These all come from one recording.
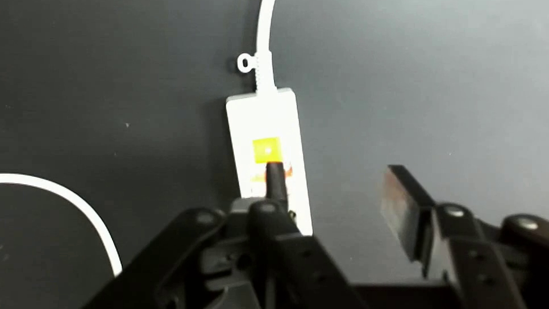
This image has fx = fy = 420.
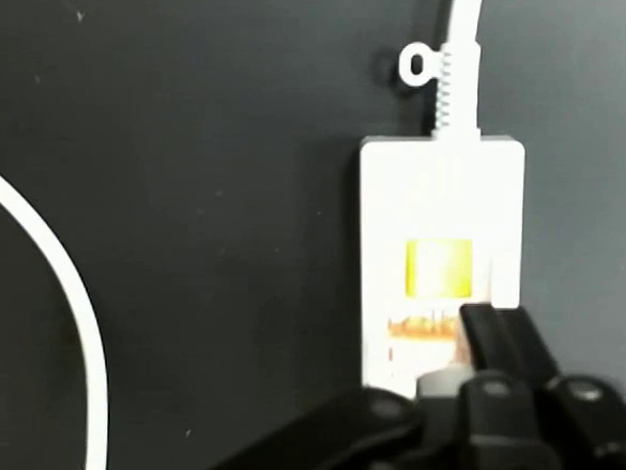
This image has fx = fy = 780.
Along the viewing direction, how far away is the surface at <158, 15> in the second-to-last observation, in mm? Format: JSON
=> {"estimate_mm": 307}
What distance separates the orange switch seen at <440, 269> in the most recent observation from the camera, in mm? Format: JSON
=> {"estimate_mm": 246}
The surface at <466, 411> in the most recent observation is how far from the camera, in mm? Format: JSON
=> {"estimate_mm": 120}
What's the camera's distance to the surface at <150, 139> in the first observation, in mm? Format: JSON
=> {"estimate_mm": 332}
